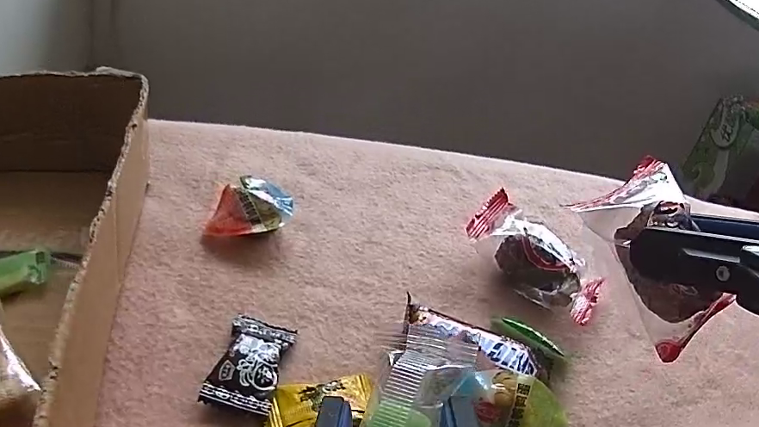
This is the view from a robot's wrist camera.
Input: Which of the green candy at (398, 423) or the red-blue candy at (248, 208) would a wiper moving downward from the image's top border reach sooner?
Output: the red-blue candy
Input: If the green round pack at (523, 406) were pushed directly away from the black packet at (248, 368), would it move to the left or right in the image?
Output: right
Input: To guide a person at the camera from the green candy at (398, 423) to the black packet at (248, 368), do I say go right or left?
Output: left
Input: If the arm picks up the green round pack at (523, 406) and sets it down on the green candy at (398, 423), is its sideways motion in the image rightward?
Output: no
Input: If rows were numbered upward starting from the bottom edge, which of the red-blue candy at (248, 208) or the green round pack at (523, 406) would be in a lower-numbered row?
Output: the green round pack
